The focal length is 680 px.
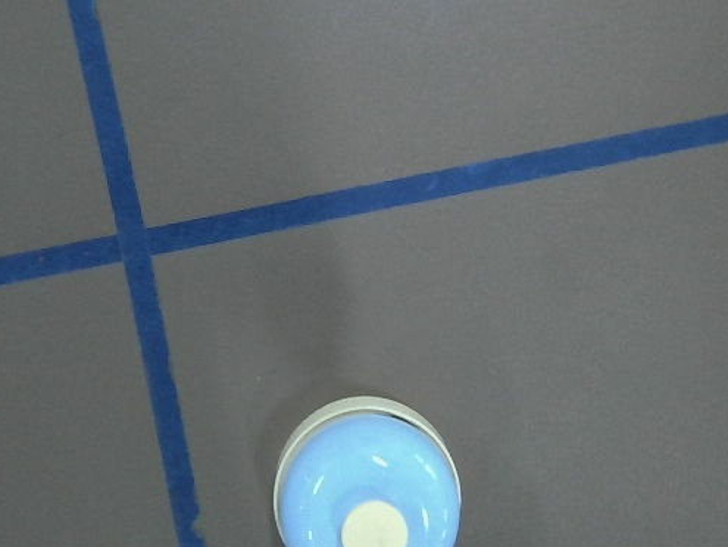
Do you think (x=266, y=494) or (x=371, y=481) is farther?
(x=266, y=494)

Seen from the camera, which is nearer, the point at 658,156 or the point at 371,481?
the point at 371,481

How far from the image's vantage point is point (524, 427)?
23.2cm

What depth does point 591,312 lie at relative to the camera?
0.757 feet

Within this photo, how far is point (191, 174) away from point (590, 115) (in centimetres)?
13.3

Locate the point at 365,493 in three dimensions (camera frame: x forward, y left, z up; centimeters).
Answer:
(20.7, 0.0, -6.6)

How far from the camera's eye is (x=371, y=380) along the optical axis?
0.749 feet

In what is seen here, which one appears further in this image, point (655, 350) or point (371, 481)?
point (655, 350)

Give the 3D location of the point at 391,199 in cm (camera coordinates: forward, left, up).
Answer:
(22.6, -0.9, 2.5)

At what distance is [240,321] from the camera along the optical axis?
8.89 inches

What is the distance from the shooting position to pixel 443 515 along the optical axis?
21.0cm

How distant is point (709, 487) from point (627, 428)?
0.035 metres

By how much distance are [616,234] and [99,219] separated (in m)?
0.173

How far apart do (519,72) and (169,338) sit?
5.74 inches

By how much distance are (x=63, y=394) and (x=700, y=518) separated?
219mm

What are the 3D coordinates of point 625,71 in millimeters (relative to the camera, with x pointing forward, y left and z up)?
(224, -86, 67)

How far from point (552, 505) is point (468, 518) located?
2.8 cm

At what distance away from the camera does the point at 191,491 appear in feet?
0.756

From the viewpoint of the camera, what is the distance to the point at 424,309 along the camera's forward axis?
227mm

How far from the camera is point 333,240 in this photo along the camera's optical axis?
8.91 inches

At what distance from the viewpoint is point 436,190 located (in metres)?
0.226
